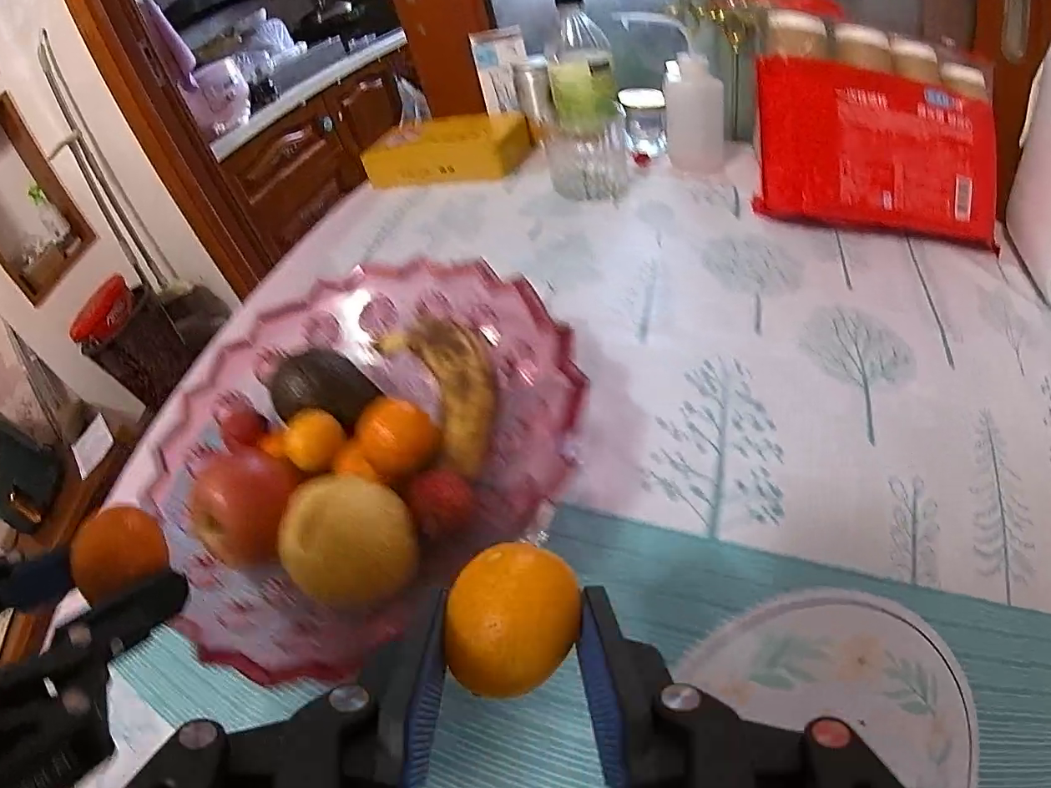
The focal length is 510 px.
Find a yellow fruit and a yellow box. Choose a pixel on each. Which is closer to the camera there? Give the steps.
Yellow fruit: at (346, 537), depth ≈ 21.7 cm
Yellow box: at (447, 149), depth ≈ 47.9 cm
Compare the depths: 21.7 < 47.9
Closer to the camera: yellow fruit
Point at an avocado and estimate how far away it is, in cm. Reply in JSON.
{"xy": [317, 384], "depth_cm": 29.3}
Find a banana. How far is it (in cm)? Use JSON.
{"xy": [463, 384], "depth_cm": 27.2}
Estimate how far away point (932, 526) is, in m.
0.225
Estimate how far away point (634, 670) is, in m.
0.087
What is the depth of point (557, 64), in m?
0.419
